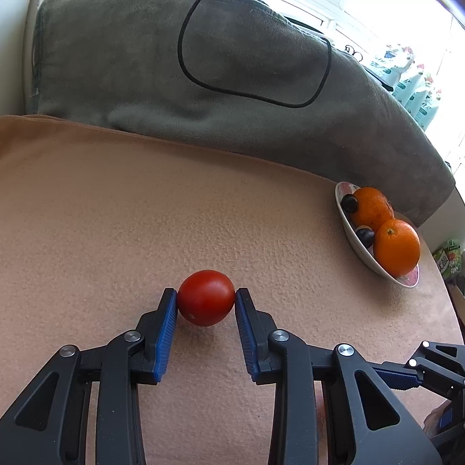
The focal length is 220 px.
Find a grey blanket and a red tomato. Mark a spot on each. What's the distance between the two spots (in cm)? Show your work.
Grey blanket: at (106, 65), depth ≈ 16.5 cm
Red tomato: at (205, 296), depth ≈ 10.8 cm
Gap in the image plane ≈ 24.3 cm
Depth gap = 16.5 − 10.8 = 5.7 cm
Straight-line distance = √(gap in the image plane² + depth gap²) = √(24.3² + 5.7²) = 25.0 cm
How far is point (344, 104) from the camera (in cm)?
18.5
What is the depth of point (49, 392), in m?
0.05
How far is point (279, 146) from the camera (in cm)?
23.2
